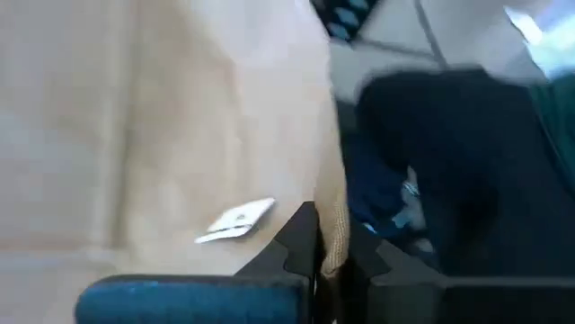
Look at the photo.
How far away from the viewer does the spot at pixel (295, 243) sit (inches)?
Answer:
2.8
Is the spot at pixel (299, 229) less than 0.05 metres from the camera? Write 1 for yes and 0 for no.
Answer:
0
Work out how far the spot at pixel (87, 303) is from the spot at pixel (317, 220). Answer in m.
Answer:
0.063
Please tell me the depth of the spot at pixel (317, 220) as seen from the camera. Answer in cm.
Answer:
8.8
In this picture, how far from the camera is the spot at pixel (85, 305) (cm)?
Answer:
3.6
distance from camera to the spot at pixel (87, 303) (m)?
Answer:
0.036
